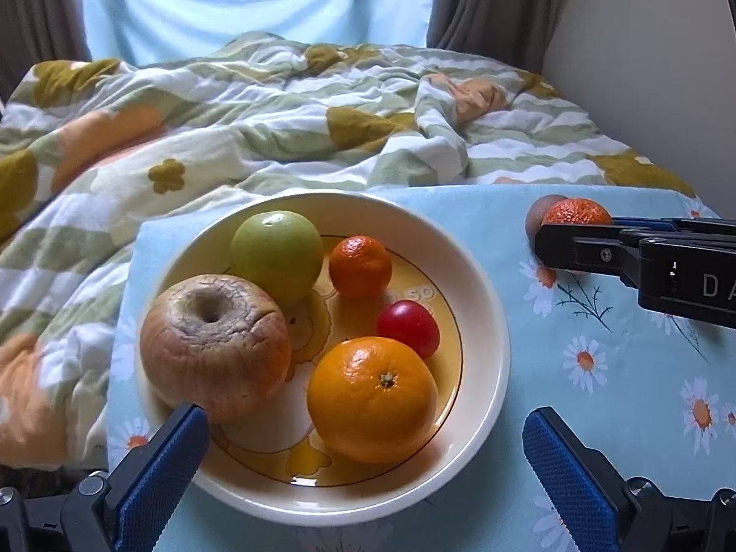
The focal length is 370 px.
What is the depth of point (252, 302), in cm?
16.0
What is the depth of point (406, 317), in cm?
19.6
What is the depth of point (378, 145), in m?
0.626
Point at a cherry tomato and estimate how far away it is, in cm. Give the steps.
Position in the image: (406, 322)
Endpoints: (382, 311), (439, 340)
Size in pixels = √((439 − 382)² + (340 − 311)²) = 64 px
Actual size ≈ 3.5 cm
Depth = focal length × actual size / size in pixels = 370 × 3.5 / 64 = 20.2 cm
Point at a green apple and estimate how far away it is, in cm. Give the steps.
Position in the image: (278, 248)
Endpoints: (239, 227), (318, 277)
Size in pixels = √((318 − 239)² + (277 − 227)²) = 93 px
Actual size ≈ 5.2 cm
Depth = focal length × actual size / size in pixels = 370 × 5.2 / 93 = 20.7 cm
